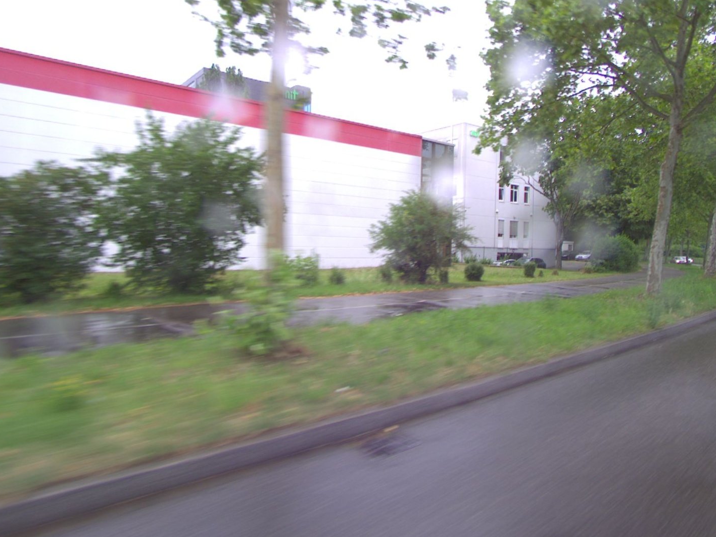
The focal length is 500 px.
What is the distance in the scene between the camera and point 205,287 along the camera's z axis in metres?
13.2

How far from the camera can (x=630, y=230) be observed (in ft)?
170

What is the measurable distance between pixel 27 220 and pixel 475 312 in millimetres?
9540

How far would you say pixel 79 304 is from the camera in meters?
10.7

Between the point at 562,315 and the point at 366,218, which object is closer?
the point at 562,315

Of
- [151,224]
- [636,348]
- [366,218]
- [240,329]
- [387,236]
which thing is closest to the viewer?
[240,329]

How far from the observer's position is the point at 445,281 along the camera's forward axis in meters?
20.5

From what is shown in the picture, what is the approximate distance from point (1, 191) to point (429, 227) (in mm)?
12924

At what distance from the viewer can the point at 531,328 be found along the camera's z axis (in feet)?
30.4

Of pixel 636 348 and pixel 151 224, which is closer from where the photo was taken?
pixel 636 348

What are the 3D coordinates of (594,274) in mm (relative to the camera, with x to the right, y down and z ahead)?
(14870, 340, 31442)

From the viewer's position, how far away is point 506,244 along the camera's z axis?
54.9m

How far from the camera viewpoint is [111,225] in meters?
12.2

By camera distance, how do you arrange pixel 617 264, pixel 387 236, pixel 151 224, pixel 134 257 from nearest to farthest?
pixel 151 224 < pixel 134 257 < pixel 387 236 < pixel 617 264

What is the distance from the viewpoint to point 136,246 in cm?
1197

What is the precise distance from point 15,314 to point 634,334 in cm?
1149

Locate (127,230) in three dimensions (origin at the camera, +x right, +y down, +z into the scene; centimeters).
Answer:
(-527, -84, 1146)

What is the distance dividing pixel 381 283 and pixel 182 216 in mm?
7099

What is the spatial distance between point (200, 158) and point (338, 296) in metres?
5.15

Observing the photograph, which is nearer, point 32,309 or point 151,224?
point 32,309

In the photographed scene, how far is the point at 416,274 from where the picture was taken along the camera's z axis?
19055 millimetres

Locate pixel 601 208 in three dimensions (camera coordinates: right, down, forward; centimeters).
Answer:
(2524, -602, 5184)

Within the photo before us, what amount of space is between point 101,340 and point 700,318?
12.8 m
